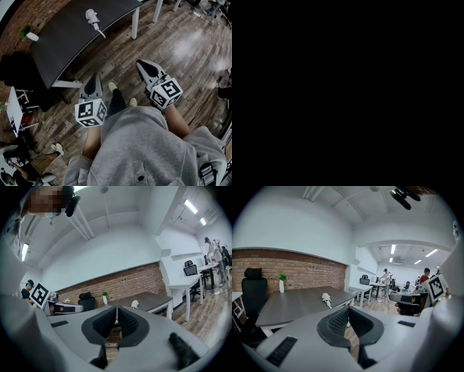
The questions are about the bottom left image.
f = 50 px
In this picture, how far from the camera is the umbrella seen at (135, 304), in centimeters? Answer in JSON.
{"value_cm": 65}
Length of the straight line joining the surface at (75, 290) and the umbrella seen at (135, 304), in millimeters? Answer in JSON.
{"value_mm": 1754}
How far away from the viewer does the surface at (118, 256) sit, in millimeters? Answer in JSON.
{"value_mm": 1355}
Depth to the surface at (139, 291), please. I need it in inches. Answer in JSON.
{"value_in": 52}
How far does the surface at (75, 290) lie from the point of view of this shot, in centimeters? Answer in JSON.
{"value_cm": 147}
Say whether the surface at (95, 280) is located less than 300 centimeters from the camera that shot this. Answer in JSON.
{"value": true}
